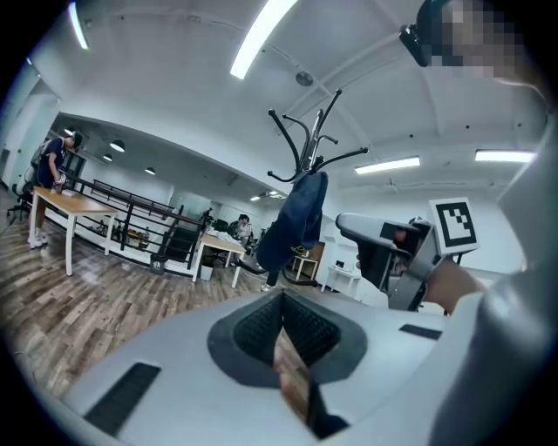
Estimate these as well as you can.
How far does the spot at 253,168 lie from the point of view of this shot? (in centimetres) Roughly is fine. 260 centimetres
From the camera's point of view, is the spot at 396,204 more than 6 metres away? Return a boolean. false
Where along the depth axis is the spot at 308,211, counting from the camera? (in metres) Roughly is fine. 0.25 metres
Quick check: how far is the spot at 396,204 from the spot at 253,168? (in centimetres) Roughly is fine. 353 centimetres
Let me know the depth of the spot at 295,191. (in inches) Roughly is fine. 12 inches
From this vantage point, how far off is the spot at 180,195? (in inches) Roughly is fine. 151 inches
